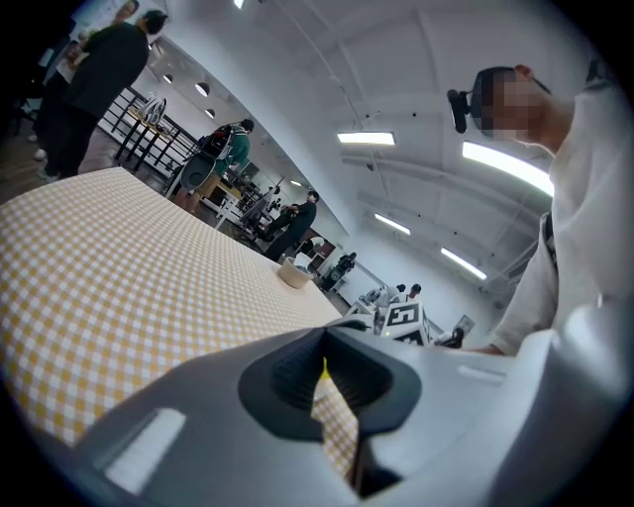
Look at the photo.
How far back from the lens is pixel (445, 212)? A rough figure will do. That's 2.8 metres.
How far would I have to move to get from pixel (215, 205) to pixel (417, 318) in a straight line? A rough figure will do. Somewhere around 4.0 metres.
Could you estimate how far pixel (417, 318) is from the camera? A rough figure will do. I'd say 0.2 metres.
